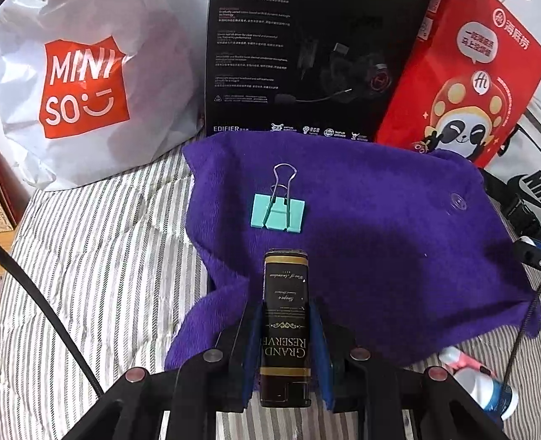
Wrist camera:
**From this vantage point, how far off is point (x=313, y=437)? Answer in a sentence.**
The camera is 12.3 cm from point (x=313, y=437).

**the depth at point (x=162, y=194)? Answer in a sentence.**
The depth is 23.4 cm.

**Estimate depth: point (x=343, y=25). Answer in a sentence.**
The depth is 18.8 cm.

**Estimate how far from the lens point (x=212, y=388) is. Tell me briefly.**
6.5 cm from the camera.

**distance from camera to point (x=128, y=230)? Tell me briefly.**
Estimated at 20.7 cm.

**Which sits in front relative to the camera, point (x=453, y=134) or point (x=92, y=365)? Tell me briefly.**
Point (x=92, y=365).

